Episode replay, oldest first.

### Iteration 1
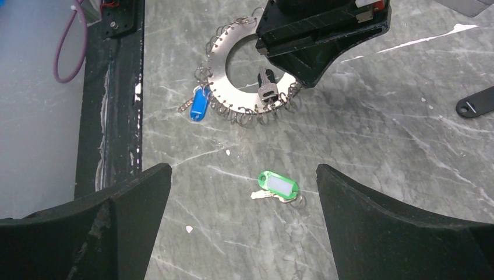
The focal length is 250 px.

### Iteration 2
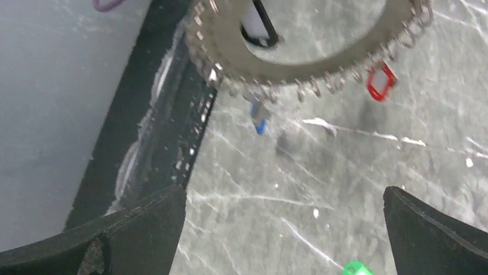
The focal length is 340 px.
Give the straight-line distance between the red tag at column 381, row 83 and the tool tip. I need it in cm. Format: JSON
{"estimate_cm": 22.3}

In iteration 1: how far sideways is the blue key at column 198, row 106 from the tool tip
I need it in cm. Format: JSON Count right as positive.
{"right_cm": -6.7}

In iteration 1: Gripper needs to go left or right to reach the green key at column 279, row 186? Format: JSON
{"estimate": "right"}

